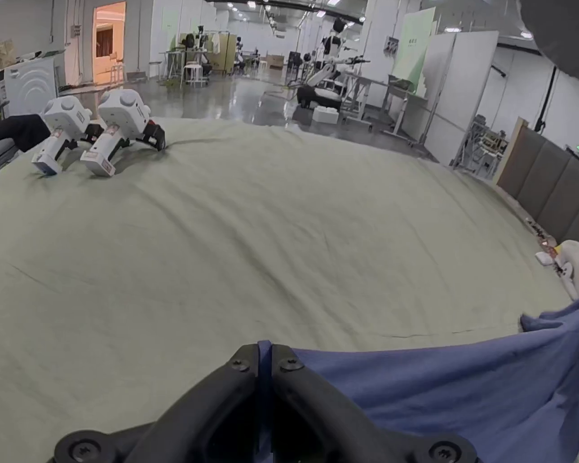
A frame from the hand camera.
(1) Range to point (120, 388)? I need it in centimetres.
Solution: 17.2 centimetres.
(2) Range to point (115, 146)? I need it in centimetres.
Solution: 47.1 centimetres.
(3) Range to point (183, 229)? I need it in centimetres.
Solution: 36.4 centimetres.
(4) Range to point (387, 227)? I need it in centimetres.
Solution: 48.0 centimetres.
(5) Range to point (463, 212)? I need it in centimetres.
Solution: 64.4 centimetres.
